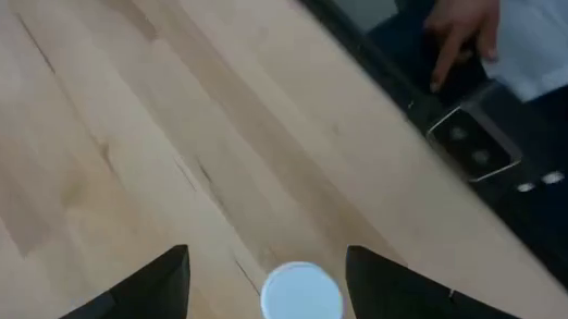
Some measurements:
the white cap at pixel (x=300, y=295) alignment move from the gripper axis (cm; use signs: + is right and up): 2.0, -4.4
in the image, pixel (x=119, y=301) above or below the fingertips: below
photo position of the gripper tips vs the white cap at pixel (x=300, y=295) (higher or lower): higher
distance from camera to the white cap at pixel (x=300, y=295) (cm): 16.7
